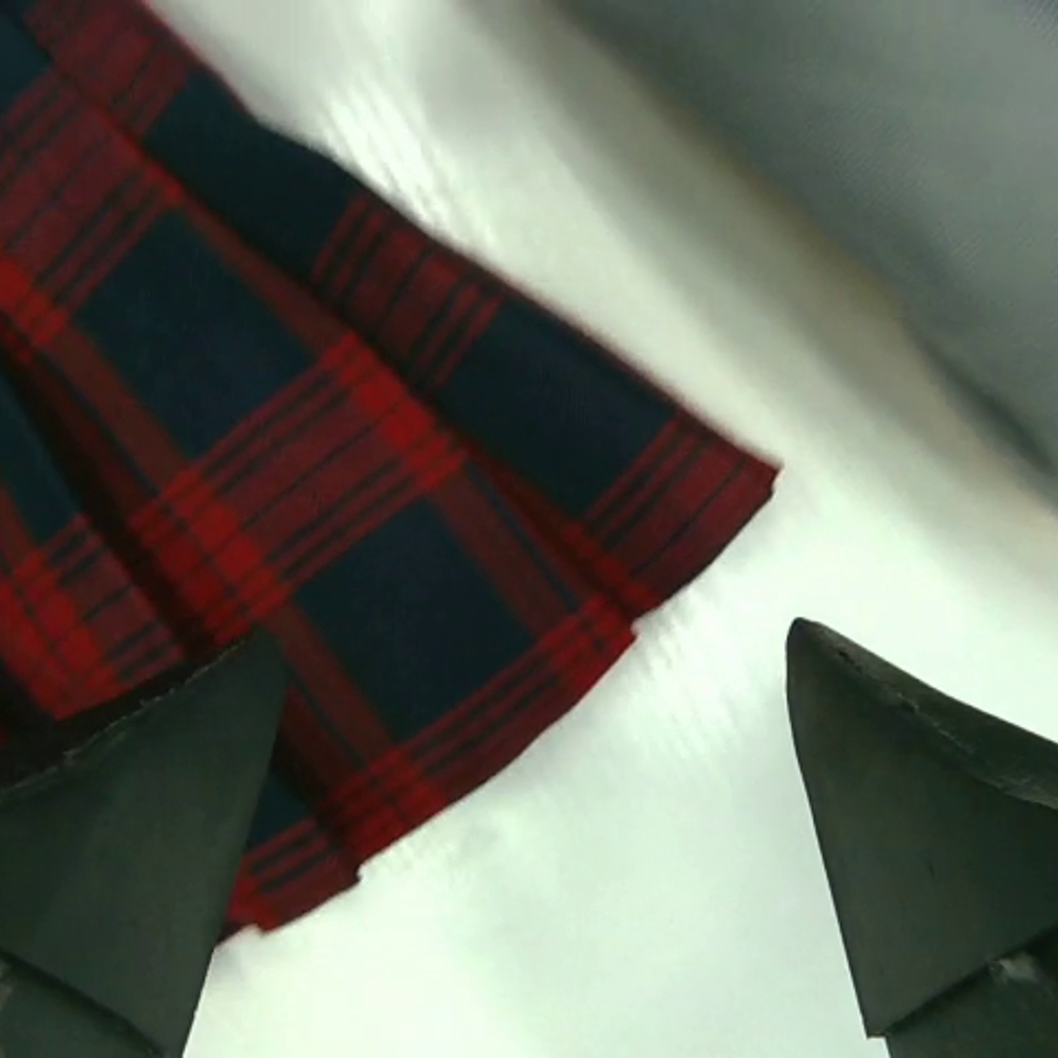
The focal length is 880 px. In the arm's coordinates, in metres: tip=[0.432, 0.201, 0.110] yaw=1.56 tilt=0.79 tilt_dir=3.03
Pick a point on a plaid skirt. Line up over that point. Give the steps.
Plaid skirt: pixel (184, 402)
Spot straight below the gripper: (519, 602)
Error right in the image ~ -0.075 m
Error up in the image ~ 0.046 m
Image right, in the arm's axes = (cos(yaw), sin(yaw)) = (cos(1.56), sin(1.56)) = (0.011, 1.000)
Image up, in the arm's axes = (-sin(yaw), cos(yaw)) = (-1.000, 0.011)
Move = error right * image right + error up * image up = -0.075 * (0.011, 1.000) + 0.046 * (-1.000, 0.011) = (-0.047, -0.074) m
Target = tip + move = (0.432, 0.201) + (-0.047, -0.074) = (0.385, 0.127) m
Distance to move = sqrt((-0.047)**2 + (-0.074)**2) = 0.088 m
Lined up before moving (within 0.02 m)? 0.088 >= 0.02, so no
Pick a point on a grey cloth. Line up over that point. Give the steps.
Grey cloth: pixel (1039, 166)
Spot straight below the gripper: (519, 602)
Error right in the image ~ 0.080 m
Error up in the image ~ 0.077 m
Image right, in the arm's axes = (cos(yaw), sin(yaw)) = (cos(1.56), sin(1.56)) = (0.011, 1.000)
Image up, in the arm's axes = (-sin(yaw), cos(yaw)) = (-1.000, 0.011)
Move = error right * image right + error up * image up = 0.080 * (0.011, 1.000) + 0.077 * (-1.000, 0.011) = (-0.076, 0.081) m
Target = tip + move = (0.432, 0.201) + (-0.076, 0.081) = (0.356, 0.282) m
Distance to move = sqrt((-0.076)**2 + 0.081**2) = 0.111 m
Lined up before moving (within 0.02 m)? 0.111 >= 0.02, so no
